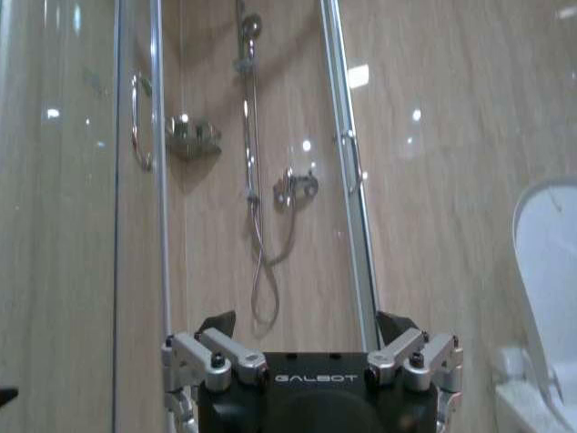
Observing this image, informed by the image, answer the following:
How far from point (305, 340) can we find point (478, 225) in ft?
2.556

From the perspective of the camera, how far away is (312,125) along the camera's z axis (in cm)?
139.2

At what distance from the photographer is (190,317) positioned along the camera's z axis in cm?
137.0

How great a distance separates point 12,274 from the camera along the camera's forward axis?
680 millimetres

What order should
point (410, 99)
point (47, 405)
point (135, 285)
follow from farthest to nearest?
point (410, 99), point (135, 285), point (47, 405)

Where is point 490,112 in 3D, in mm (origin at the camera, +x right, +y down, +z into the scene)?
(843, -328, 1228)

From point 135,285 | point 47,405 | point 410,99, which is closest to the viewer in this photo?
point 47,405

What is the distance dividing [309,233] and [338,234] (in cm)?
12.4

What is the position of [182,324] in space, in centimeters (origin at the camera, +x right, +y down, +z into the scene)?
(-47.8, 36.2, 133.5)

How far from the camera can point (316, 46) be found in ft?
4.665

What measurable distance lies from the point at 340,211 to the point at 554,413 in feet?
2.655

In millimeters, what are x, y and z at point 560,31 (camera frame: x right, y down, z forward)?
(1119, -570, 1217)

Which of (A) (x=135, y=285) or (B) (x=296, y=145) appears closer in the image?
(A) (x=135, y=285)

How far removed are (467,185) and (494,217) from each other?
5.44 inches

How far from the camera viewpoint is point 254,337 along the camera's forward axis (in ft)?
4.216

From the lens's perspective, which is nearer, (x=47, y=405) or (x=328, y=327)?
(x=47, y=405)

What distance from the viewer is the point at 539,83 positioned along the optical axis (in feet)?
3.955

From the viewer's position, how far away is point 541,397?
2.623ft

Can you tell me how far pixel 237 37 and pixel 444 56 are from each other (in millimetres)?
994

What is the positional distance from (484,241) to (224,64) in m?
1.345

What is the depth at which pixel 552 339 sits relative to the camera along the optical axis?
0.796m

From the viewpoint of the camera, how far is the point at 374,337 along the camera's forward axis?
2.615 feet

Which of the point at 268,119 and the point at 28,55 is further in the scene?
the point at 268,119
